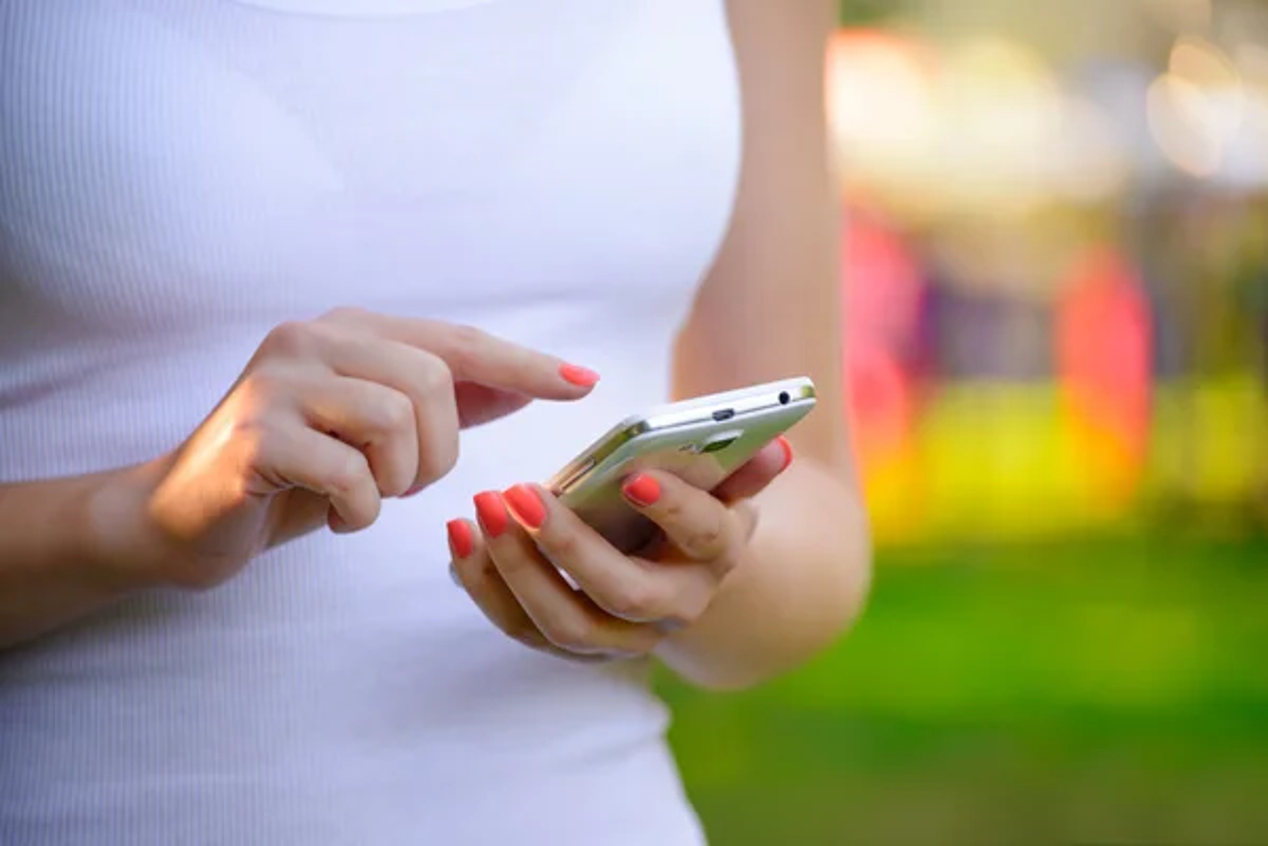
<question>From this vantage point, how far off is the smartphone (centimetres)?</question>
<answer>103.3</answer>
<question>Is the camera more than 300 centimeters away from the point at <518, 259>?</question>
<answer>no</answer>
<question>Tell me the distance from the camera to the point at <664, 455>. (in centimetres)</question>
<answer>103.1</answer>
